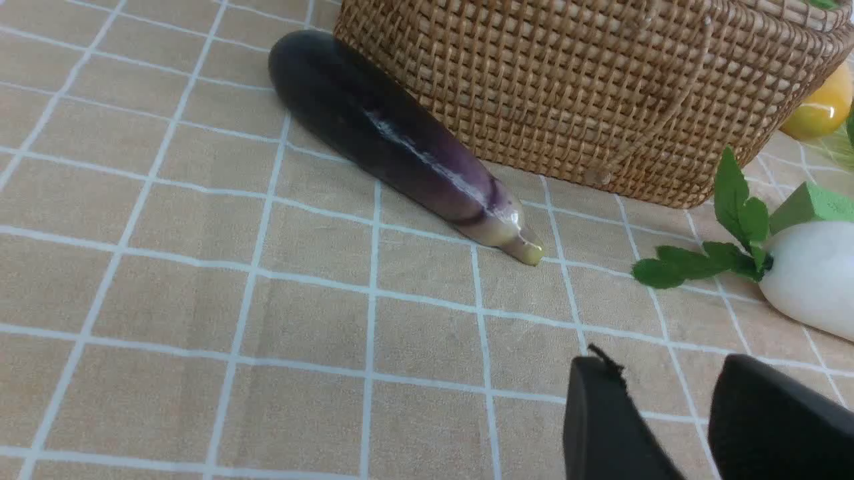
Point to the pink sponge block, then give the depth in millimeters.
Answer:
I don't see a pink sponge block.
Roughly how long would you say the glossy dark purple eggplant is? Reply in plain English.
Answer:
The span of the glossy dark purple eggplant along its longest direction is 157 millimetres.
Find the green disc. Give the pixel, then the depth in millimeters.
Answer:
I can't find the green disc in this picture.
